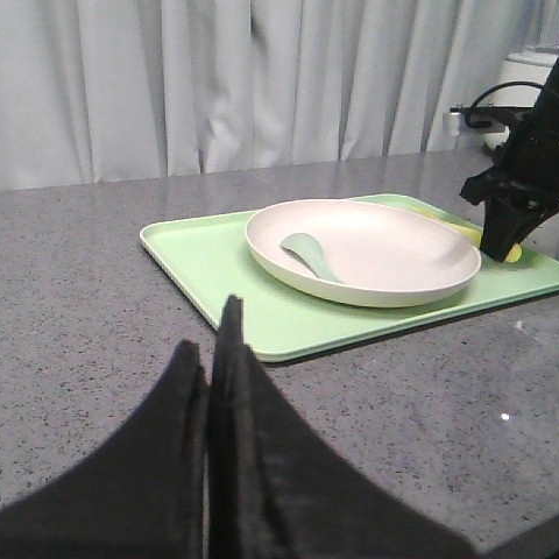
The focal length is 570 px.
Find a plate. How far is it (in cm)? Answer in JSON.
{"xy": [396, 256], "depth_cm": 58.6}
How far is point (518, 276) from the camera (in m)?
0.565
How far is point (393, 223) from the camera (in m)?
0.638
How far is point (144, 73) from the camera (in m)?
0.760
